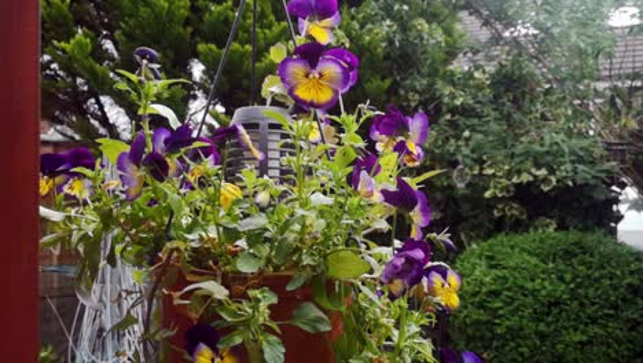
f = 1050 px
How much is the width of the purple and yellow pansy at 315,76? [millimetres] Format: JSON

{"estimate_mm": 51}

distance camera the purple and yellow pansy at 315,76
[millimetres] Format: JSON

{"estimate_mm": 895}

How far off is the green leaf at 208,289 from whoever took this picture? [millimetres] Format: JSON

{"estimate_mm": 825}

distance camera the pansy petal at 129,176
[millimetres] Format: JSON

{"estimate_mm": 866}

